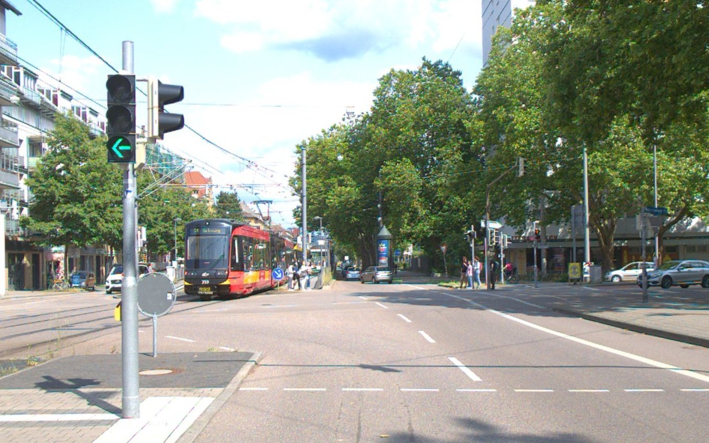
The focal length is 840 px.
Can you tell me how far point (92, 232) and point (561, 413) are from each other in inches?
2429

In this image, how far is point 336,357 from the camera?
13.6m

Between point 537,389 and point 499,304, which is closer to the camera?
point 537,389

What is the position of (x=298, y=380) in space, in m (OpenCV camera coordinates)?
(-0.72, 1.96, 10.85)

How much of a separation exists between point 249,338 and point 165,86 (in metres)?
10.4

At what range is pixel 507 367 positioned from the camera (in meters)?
12.3

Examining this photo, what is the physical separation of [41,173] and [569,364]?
59.1 meters

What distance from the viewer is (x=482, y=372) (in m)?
11.9

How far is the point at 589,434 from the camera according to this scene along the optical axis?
24.8 feet

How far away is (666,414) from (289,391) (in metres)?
4.16

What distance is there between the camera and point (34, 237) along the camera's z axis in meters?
72.1

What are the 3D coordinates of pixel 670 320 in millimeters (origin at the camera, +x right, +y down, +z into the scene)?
(7825, 2339, 20797)

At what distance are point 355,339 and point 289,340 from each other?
1410 millimetres

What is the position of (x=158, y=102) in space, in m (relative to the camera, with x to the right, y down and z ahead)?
(-1.89, -1.09, 8.12)

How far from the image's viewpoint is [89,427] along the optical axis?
7670 mm

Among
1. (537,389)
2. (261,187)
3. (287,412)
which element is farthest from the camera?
(261,187)

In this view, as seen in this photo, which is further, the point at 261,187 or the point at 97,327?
the point at 261,187

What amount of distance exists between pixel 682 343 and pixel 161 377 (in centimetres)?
1050

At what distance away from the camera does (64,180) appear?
67279 mm

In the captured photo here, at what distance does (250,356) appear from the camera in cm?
1287

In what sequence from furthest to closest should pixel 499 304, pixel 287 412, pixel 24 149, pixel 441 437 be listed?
pixel 24 149
pixel 499 304
pixel 287 412
pixel 441 437

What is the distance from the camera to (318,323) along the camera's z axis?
2240cm
